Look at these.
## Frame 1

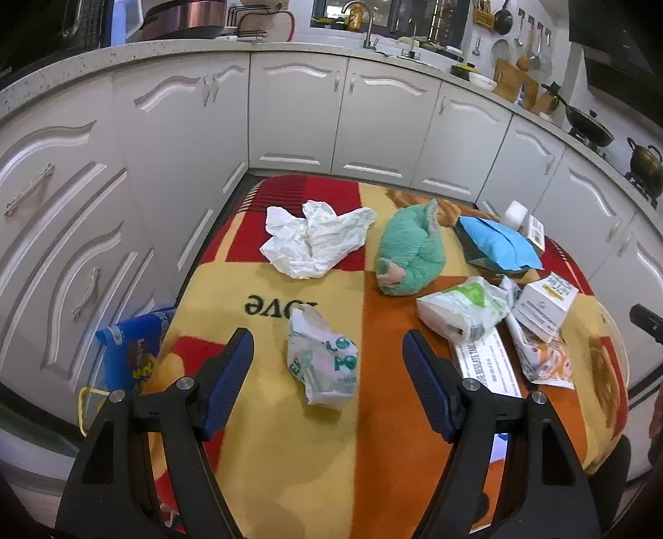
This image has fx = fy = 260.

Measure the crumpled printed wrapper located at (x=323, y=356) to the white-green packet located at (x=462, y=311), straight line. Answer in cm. About 10.4 centimeters.
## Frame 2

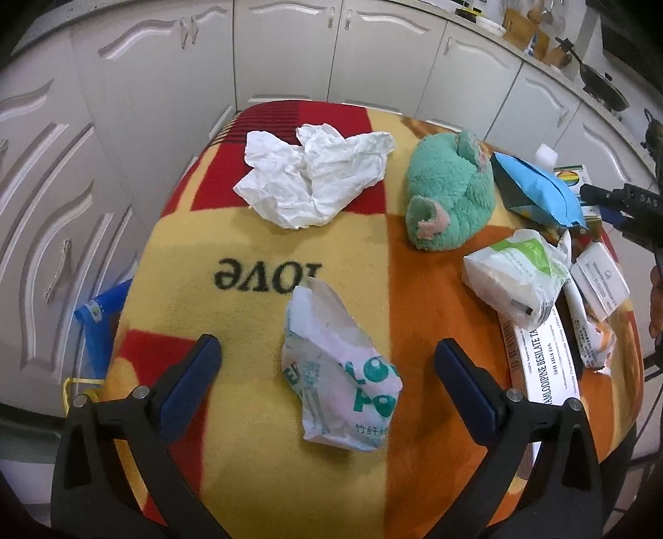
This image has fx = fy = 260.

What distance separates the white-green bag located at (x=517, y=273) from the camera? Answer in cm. About 10.4 centimeters.
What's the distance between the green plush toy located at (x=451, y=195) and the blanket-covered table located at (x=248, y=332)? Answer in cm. About 12.6 centimeters.
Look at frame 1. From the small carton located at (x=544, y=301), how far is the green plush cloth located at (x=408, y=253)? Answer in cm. About 12.9 centimeters.
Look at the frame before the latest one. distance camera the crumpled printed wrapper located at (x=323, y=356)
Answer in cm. About 13.0 centimeters.
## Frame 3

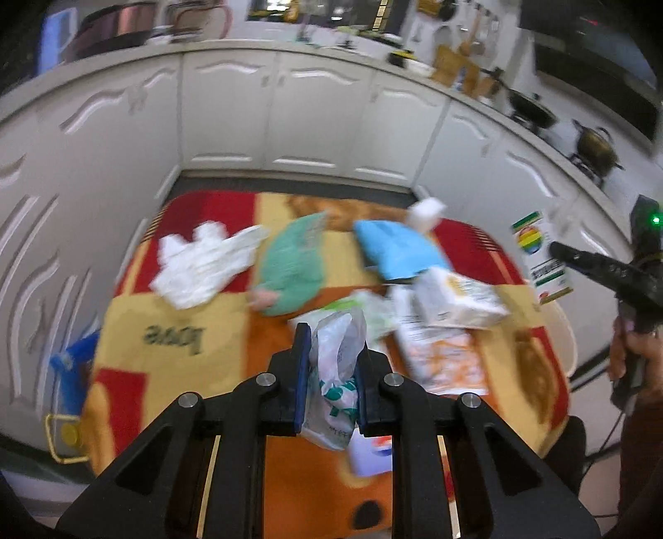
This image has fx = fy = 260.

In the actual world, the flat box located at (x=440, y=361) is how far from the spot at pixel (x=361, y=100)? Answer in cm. About 126.1 centimeters.
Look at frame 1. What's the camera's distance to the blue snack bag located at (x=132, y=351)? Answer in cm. About 36.7 centimeters.
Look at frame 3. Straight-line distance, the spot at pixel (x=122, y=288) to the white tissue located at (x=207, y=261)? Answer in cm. About 10.7 centimeters.
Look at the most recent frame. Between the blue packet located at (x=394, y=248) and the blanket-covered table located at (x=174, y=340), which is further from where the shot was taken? The blue packet.
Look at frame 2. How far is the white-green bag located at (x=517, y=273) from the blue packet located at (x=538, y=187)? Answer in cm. About 11.1 centimeters.
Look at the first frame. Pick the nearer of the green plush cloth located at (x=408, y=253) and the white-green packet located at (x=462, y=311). The white-green packet.
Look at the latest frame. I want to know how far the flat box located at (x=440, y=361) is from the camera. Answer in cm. About 18.3 centimeters.
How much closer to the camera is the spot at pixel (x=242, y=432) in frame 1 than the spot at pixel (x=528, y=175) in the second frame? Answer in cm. 3.2 centimeters.
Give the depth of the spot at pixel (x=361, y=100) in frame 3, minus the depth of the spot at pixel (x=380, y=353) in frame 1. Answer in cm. 87.6 centimeters.
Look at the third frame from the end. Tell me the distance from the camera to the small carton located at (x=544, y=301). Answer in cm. About 15.5 centimeters.
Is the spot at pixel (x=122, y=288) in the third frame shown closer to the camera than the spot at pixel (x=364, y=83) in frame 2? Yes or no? Yes.
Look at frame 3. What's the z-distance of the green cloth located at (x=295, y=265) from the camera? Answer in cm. About 21.2 centimeters.
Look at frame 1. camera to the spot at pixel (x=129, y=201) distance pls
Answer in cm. About 39.8 centimeters.
